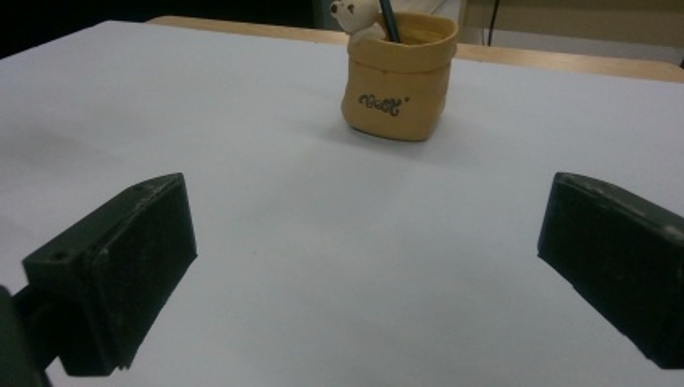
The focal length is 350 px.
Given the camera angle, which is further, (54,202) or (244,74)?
(244,74)

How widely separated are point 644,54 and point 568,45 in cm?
41.8

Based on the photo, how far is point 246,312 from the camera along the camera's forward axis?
0.589 feet

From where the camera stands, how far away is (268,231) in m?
0.219

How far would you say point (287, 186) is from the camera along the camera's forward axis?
248mm

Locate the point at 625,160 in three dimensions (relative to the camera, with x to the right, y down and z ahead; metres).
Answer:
(0.198, -0.024, 0.242)

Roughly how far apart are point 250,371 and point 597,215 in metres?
0.149

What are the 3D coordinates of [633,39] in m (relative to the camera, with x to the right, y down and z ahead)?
(1.015, -0.539, 1.207)

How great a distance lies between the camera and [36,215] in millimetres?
245

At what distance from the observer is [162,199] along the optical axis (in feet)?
0.246

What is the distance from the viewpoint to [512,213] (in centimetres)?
21.4

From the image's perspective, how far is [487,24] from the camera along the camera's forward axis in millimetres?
1370

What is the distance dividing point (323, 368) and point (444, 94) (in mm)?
209

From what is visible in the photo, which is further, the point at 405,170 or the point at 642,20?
the point at 642,20

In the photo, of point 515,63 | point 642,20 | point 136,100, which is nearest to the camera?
point 136,100

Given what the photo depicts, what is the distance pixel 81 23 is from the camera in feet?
3.686

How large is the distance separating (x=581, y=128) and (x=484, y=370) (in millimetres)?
221

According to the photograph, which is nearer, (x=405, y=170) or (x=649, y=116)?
(x=405, y=170)

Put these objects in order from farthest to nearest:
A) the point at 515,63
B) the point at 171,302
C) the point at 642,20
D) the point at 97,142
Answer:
the point at 642,20 > the point at 515,63 > the point at 97,142 > the point at 171,302

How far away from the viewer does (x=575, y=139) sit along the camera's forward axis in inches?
10.42

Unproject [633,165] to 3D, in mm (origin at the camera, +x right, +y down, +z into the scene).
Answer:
(200, -20, 237)

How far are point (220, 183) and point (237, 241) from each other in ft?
0.202

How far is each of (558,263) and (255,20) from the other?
60.82 inches
